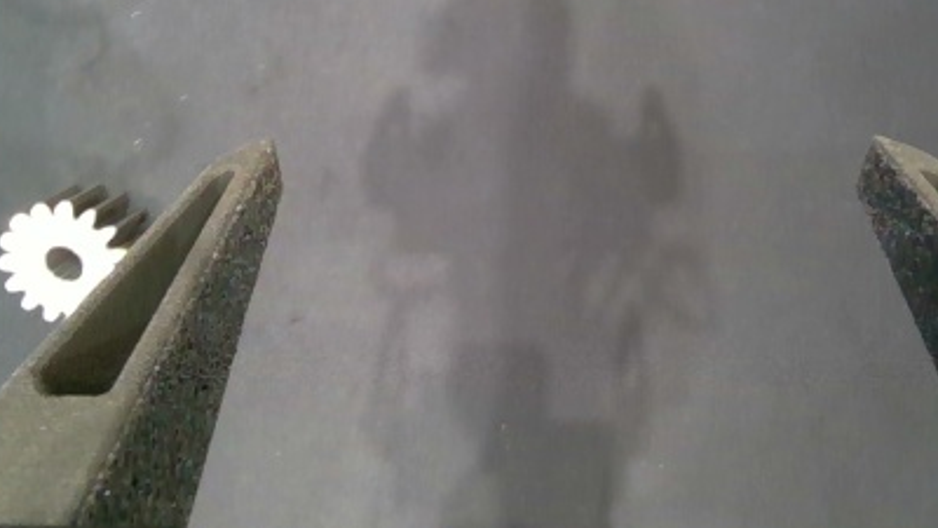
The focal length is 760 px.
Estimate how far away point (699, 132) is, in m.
0.324
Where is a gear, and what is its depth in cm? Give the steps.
Position in the image: (64, 240)
Endpoints: (17, 292), (107, 196)
Apparent size = √((107 - 17)² + (292 - 196)²) = 132 px
True size ≈ 5.2 cm
Distance from the camera = focal length × true size / apparent size = 760 × 5.2 / 132 = 29.9 cm
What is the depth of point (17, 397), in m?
0.075
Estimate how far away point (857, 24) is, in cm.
31.4
